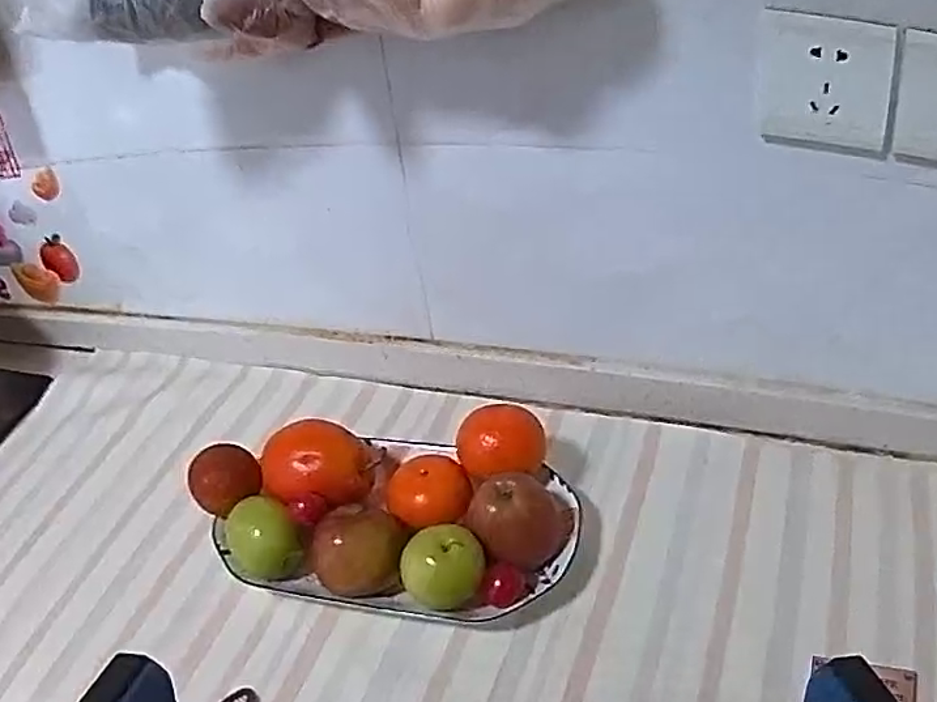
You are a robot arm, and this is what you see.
For the dark brownish fruit at [357, 543], the width is 5.9 cm.
The z-distance from the camera to the oval fruit plate is 52.9 cm.
The distance separating the dark brownish fruit at [357, 543] and the oval fruit plate at [553, 573] is roughly 13.0 cm.
